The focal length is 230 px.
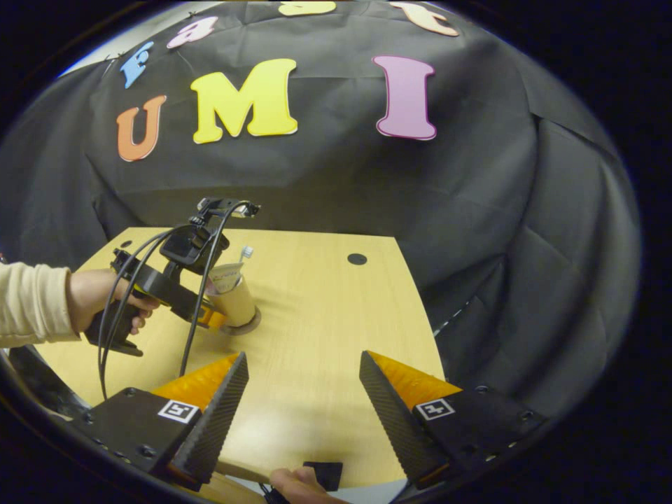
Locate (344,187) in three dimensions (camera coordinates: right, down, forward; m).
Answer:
(0.028, -0.200, 0.598)

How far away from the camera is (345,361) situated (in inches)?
12.56

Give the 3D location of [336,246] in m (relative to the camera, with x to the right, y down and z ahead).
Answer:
(0.002, -0.017, 0.626)

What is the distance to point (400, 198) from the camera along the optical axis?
597mm

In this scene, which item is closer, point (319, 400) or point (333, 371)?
point (319, 400)

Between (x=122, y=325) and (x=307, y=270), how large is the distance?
40.7 cm

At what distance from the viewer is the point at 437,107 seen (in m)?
0.423

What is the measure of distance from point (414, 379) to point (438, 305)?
31.38 inches

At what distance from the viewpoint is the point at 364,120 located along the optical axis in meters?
0.476

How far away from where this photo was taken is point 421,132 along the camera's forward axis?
472mm

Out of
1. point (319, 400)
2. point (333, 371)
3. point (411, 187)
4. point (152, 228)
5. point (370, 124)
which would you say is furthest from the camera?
point (152, 228)

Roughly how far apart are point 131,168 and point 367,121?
935 millimetres

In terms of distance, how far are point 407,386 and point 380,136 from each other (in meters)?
0.581

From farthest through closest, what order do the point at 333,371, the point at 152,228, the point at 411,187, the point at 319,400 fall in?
1. the point at 152,228
2. the point at 411,187
3. the point at 333,371
4. the point at 319,400

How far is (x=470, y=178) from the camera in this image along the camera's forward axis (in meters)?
0.525

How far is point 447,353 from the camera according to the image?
794mm

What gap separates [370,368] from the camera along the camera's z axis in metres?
0.125

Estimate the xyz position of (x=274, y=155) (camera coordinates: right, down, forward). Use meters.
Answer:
(-0.165, -0.312, 0.560)

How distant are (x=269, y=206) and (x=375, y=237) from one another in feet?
1.130

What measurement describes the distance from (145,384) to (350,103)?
0.806 m

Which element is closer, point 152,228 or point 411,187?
point 411,187

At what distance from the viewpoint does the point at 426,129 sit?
46.4 cm
